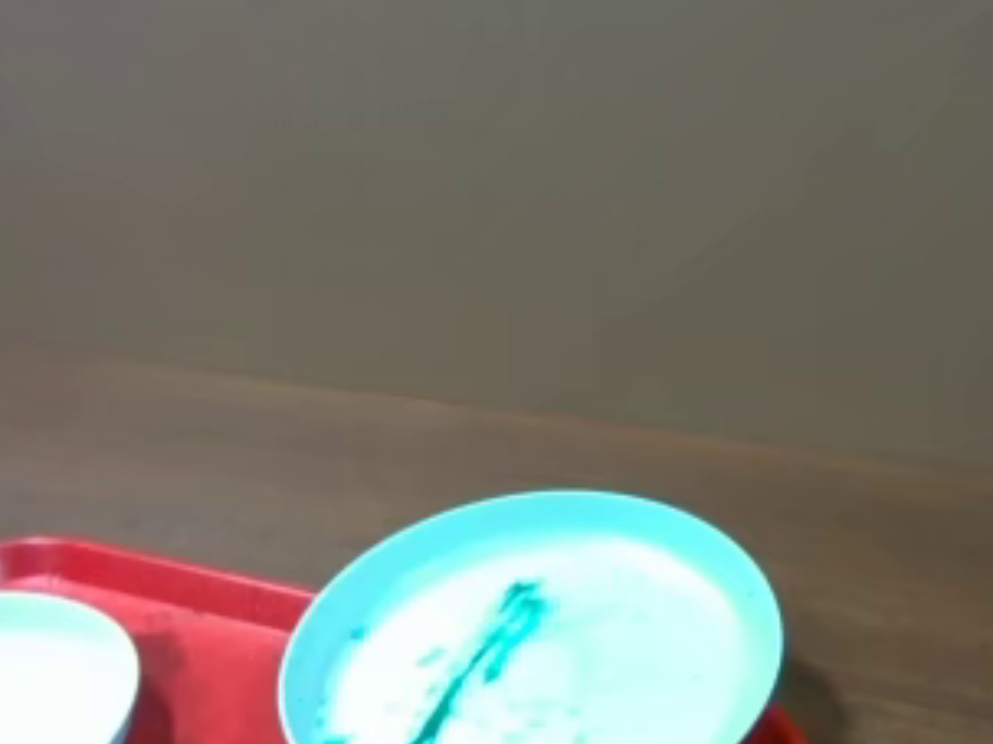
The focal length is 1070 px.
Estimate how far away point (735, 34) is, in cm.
55.6
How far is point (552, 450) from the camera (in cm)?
63.5
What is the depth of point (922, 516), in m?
0.557
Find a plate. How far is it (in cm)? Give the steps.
Pixel: (529, 670)
Opposite edges: (283, 673), (775, 673)
Apparent size = 775 - 283 = 492 px
Physical size: about 17.8 cm
Distance from the camera = focal length * physical size / apparent size = 1070 * 17.8 / 492 = 38.7 cm
